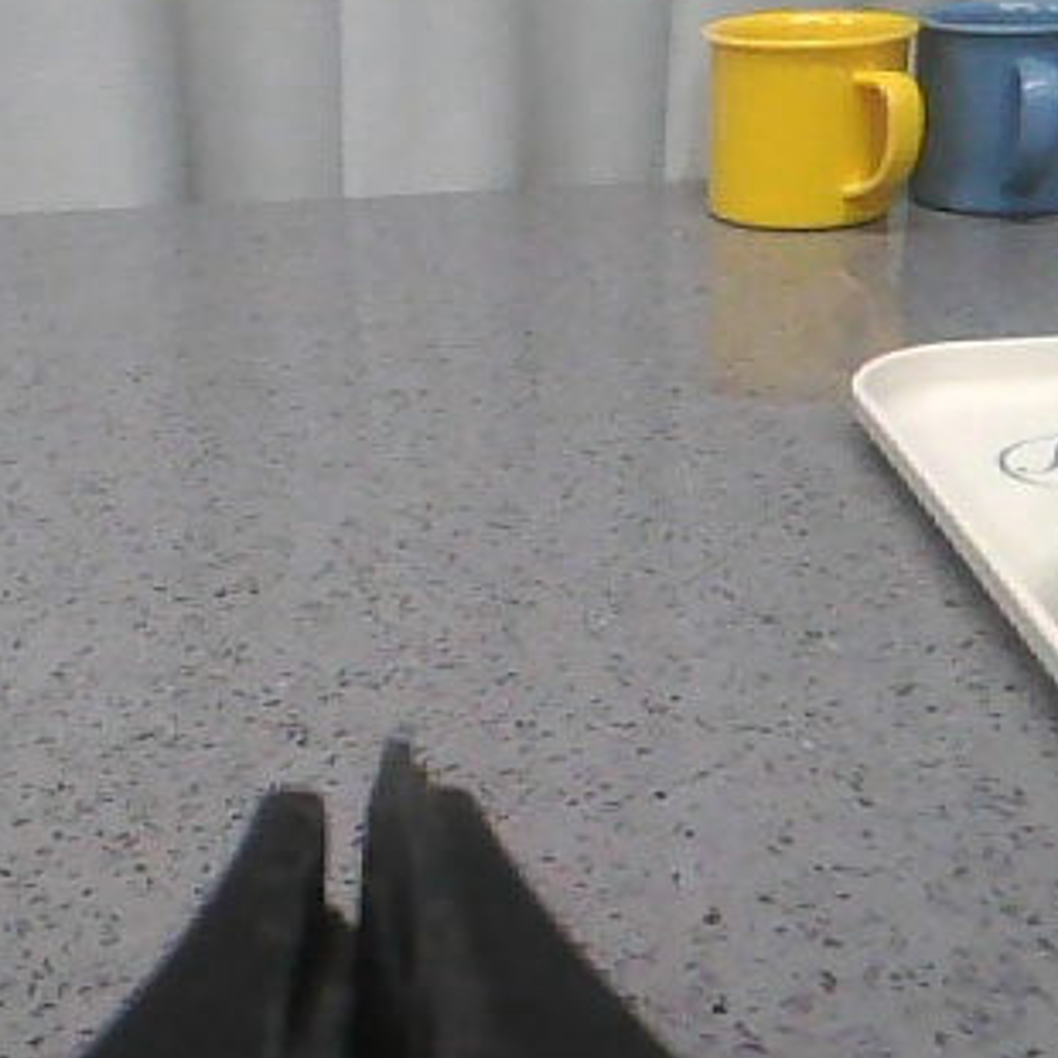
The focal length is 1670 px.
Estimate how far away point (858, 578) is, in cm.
34.6
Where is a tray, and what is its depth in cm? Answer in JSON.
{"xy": [991, 424], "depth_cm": 41.6}
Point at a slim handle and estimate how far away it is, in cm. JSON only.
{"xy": [1035, 76], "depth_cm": 57.6}
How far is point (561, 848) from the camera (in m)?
0.264
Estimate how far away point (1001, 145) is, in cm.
59.7
